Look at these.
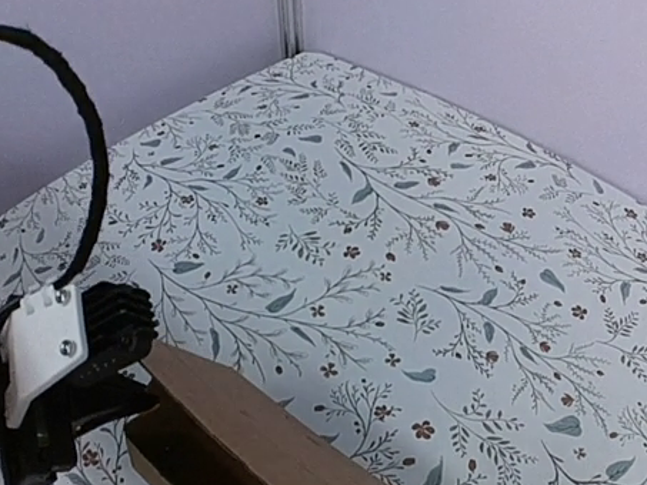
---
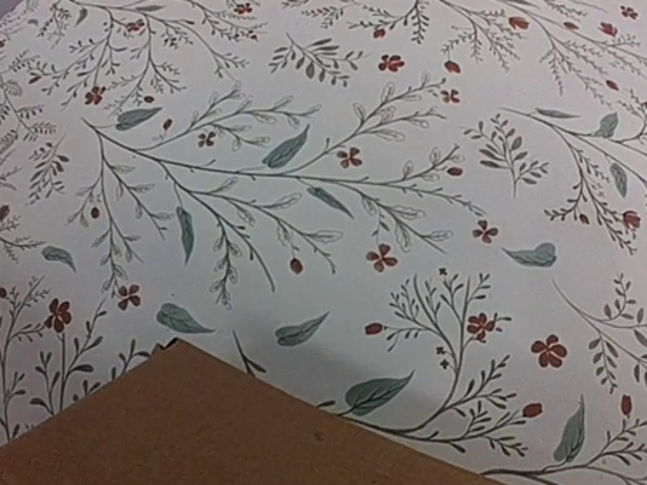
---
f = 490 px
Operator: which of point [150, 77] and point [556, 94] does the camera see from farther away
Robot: Point [150, 77] is more distant.
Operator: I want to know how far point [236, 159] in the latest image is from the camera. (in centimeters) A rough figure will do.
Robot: Maybe 27cm.
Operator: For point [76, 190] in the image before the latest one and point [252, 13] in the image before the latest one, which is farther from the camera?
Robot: The farther one is point [252, 13] in the image before the latest one.
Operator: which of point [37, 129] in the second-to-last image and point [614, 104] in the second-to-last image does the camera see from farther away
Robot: Point [37, 129] in the second-to-last image is more distant.
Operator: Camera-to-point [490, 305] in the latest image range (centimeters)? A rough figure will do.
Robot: 22cm.
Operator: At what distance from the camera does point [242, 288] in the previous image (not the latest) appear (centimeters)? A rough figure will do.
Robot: Point [242, 288] in the previous image (not the latest) sits about 46cm away.
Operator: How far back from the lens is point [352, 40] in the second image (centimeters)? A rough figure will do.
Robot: I'd say 31cm.
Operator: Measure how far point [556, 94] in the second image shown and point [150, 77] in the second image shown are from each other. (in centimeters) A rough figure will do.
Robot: About 27cm.
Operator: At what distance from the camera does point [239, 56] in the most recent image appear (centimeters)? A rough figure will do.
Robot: Close to 31cm.
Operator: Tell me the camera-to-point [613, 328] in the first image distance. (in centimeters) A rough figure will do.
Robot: It's about 41cm away.
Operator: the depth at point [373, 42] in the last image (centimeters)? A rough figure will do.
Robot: About 31cm.
